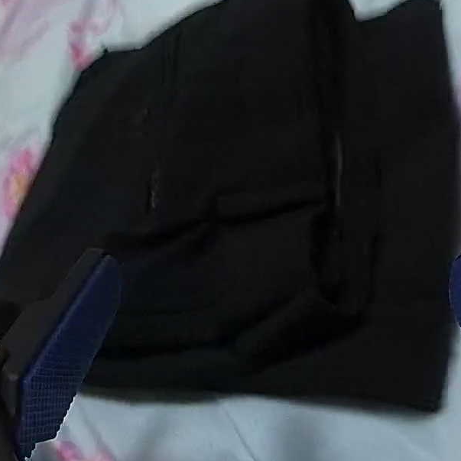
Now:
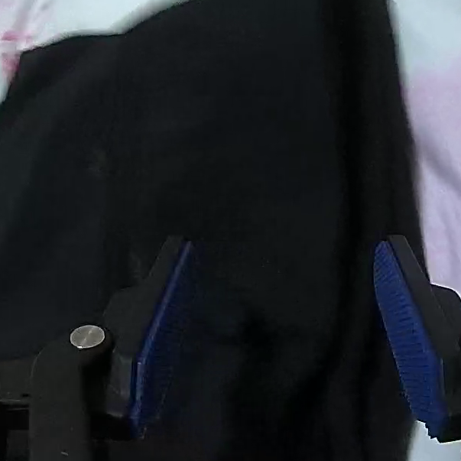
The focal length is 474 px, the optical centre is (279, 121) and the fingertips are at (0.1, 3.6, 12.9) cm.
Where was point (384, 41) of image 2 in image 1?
[442, 45]
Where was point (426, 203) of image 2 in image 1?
out of view
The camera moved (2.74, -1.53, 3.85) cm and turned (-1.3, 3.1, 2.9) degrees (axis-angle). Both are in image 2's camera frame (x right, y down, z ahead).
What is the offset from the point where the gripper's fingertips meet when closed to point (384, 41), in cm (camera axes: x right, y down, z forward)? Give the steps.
Same point in image 1: (442, 45)
Lens distortion: too large to triangulate
Estimated depth: about 20.8 cm
Right of the camera = (x - centre x) * depth / focal length = (384 - 279) * 20.8 / 474 = 4.6 cm
Down from the camera = (y - centre y) * depth / focal length = (41 - 121) * 20.8 / 474 = -3.5 cm
From the fingertips = (right, down, depth) - fingertips = (4.6, -3.5, 20.8) - (0.1, 3.6, 12.9) = (4.5, -7.1, 7.9) cm
Between the fingers? no
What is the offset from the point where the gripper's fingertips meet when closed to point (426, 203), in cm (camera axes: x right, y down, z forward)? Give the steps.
Same point in image 1: out of view, so can't triangulate
Estimated depth: about 17.5 cm
Right of the camera: about 5.7 cm
Down from the camera: about 3.2 cm
From the fingertips = (right, down, depth) - fingertips = (5.7, 3.2, 17.5) - (0.1, 3.6, 12.9) = (5.6, -0.4, 4.6) cm
Between the fingers? no
